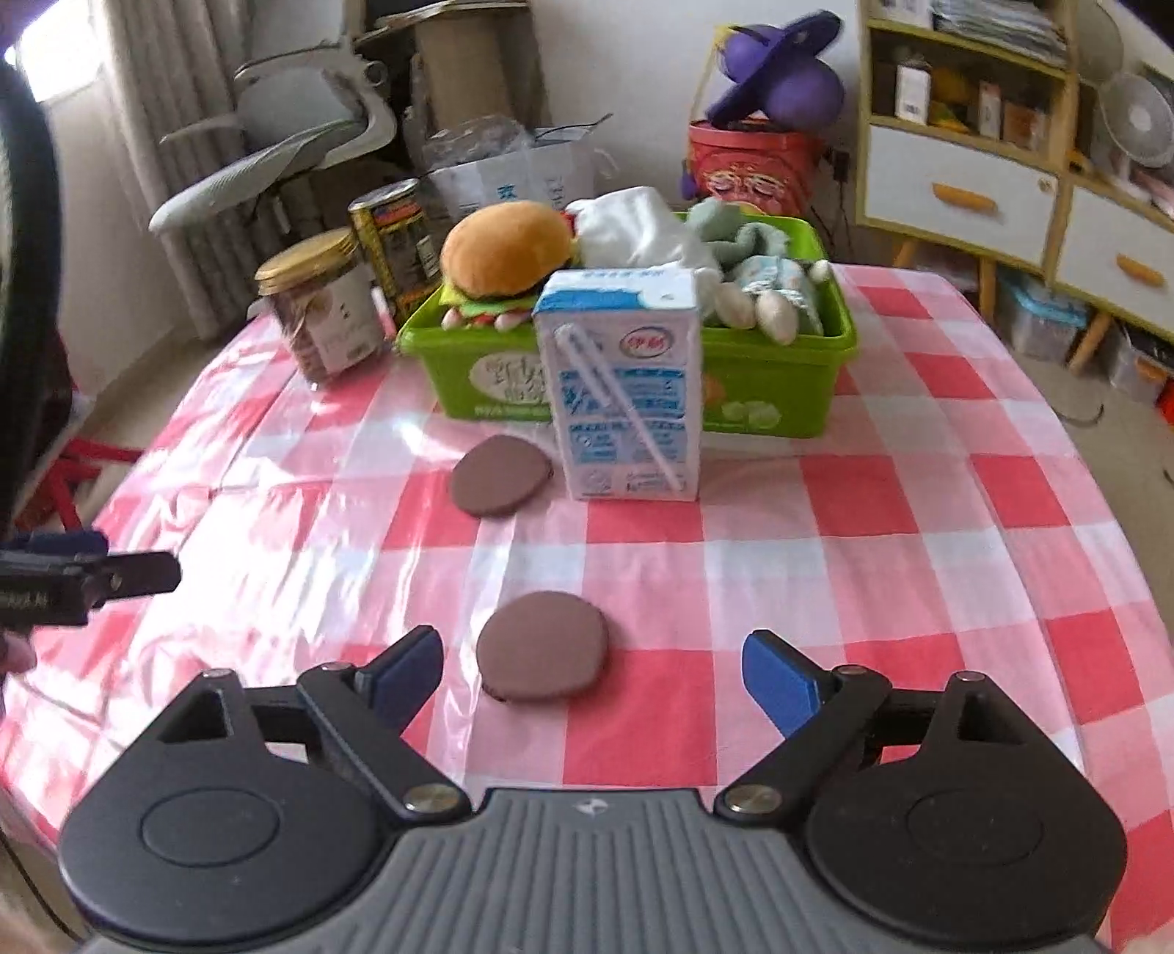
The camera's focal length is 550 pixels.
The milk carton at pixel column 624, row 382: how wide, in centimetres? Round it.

6

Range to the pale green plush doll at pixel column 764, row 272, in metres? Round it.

0.27

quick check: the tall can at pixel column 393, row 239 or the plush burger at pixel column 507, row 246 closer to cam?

plush burger

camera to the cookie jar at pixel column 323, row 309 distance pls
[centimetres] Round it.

35

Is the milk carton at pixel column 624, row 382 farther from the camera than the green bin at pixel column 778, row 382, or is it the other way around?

green bin

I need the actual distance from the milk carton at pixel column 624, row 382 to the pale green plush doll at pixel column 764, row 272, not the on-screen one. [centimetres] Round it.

12

